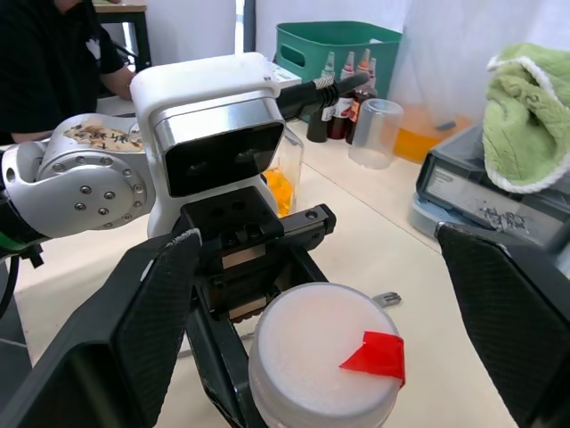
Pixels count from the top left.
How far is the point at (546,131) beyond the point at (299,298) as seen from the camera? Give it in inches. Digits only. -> 9.0
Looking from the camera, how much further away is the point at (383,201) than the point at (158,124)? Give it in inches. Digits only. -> 14.8
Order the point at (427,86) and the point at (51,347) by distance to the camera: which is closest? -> point at (51,347)
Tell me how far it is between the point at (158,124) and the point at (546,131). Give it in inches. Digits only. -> 14.6
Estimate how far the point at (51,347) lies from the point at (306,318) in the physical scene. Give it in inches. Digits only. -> 2.4
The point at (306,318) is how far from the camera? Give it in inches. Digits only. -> 3.8
